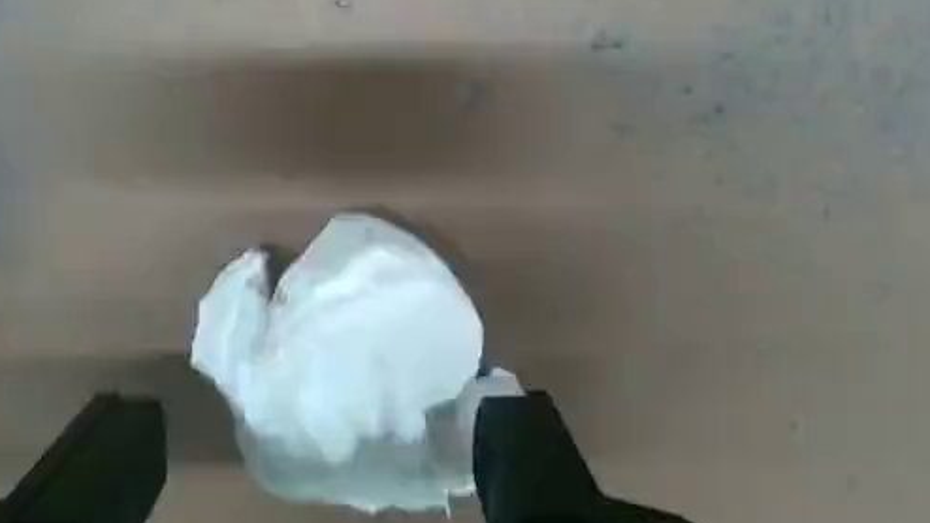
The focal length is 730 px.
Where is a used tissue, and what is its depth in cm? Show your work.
Pixel: (341, 369)
Edge pixels: (293, 263), (428, 509)
Size in pixels = √((428 - 293)² + (509 - 263)²) = 281 px
Actual size ≈ 6.4 cm
Depth = focal length × actual size / size in pixels = 730 × 6.4 / 281 = 16.6 cm
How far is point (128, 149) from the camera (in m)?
0.171
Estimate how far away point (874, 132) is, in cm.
17.2
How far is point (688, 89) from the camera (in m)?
0.169
